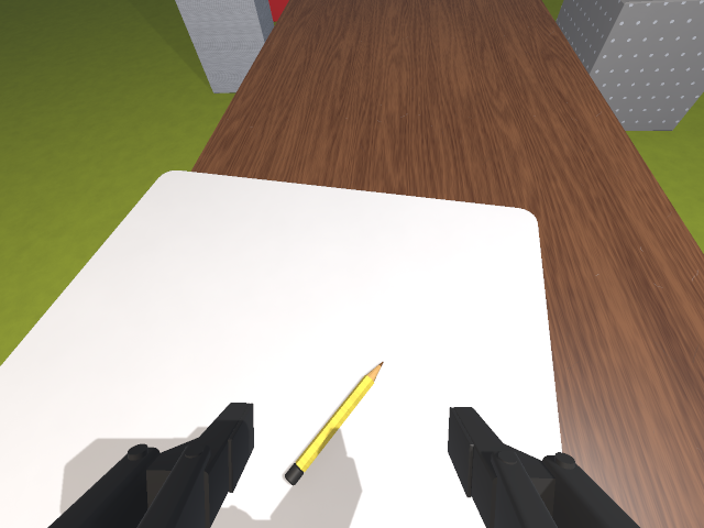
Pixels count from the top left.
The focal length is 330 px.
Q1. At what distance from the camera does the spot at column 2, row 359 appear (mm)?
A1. 961 mm

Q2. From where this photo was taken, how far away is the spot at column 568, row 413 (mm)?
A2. 226 mm

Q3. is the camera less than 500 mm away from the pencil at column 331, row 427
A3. yes

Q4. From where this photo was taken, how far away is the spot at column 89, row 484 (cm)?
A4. 22.0 cm

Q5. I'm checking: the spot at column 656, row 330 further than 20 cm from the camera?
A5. yes

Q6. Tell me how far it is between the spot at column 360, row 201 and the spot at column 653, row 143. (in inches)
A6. 62.2 in

